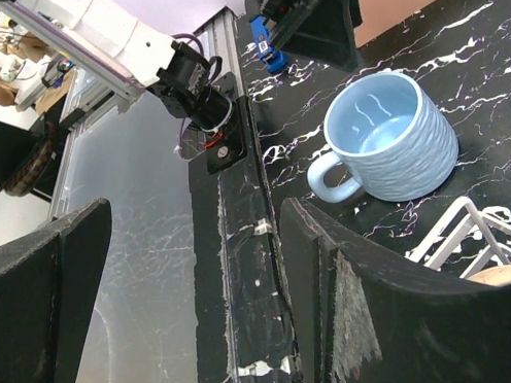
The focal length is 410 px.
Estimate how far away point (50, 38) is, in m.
0.815
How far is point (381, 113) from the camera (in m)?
0.391
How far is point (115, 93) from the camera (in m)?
1.039
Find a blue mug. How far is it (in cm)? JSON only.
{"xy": [387, 133], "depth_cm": 39.7}
